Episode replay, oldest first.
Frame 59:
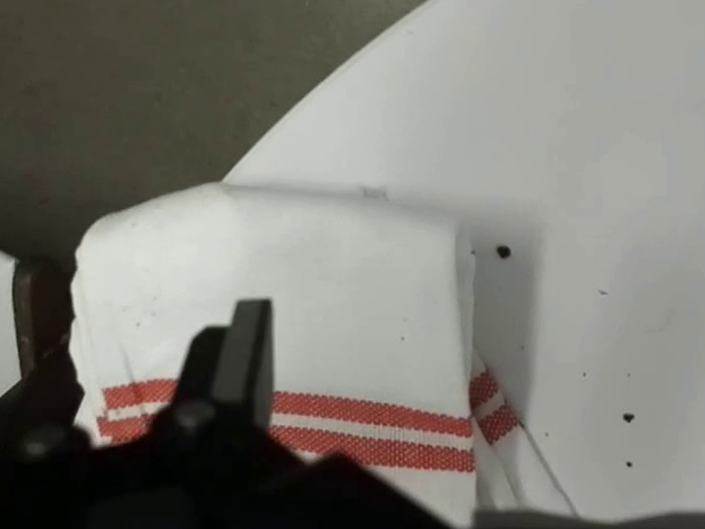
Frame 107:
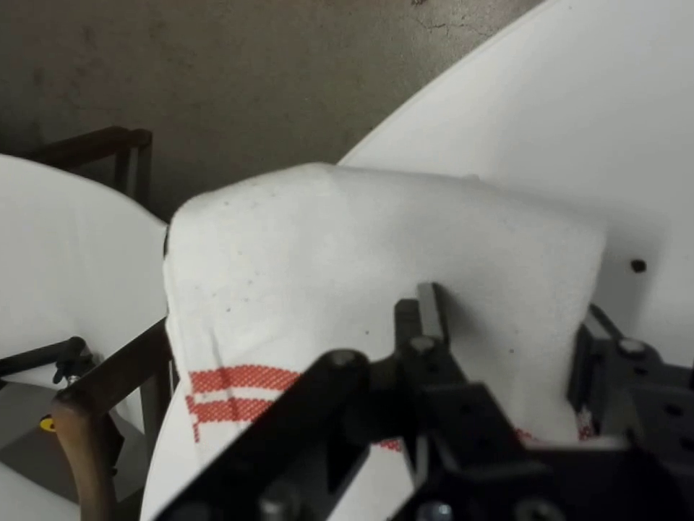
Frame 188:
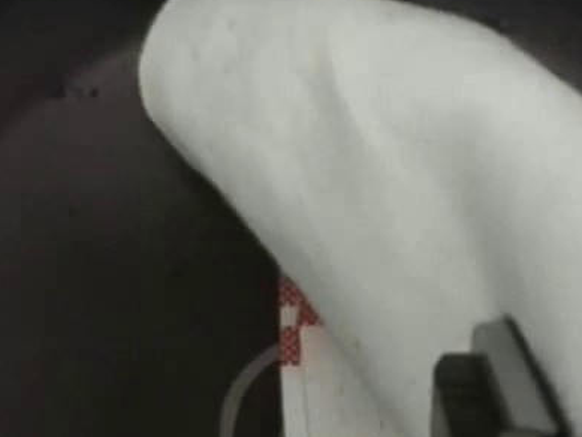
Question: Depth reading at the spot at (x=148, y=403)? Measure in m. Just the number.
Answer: 0.273

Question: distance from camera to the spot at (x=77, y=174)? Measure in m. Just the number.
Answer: 0.268

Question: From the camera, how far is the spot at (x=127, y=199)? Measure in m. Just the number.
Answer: 0.270

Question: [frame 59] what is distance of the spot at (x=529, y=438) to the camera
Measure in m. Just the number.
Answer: 0.321

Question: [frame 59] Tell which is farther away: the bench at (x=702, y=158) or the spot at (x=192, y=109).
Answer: spot at (x=192, y=109)

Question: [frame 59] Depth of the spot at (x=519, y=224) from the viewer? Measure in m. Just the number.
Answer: 0.299

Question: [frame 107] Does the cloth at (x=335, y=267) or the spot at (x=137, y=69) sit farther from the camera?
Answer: spot at (x=137, y=69)

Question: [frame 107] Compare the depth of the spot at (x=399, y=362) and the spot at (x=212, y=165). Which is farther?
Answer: spot at (x=212, y=165)

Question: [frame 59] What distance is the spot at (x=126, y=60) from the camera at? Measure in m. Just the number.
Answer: 1.179

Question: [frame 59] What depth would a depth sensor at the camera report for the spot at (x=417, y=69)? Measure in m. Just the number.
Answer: 0.295

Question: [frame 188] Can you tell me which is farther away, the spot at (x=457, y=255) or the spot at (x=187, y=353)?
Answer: spot at (x=187, y=353)

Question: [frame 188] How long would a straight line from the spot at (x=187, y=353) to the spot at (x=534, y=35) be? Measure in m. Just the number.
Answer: 0.117

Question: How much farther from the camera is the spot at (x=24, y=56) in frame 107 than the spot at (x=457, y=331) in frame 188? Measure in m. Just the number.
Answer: 1.146

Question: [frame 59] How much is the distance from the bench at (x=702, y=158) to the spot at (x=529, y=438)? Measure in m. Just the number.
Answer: 0.122

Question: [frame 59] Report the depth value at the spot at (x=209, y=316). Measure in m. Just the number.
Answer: 0.304

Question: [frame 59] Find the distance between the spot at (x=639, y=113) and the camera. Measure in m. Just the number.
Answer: 0.275

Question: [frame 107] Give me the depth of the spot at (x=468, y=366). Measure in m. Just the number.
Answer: 0.162

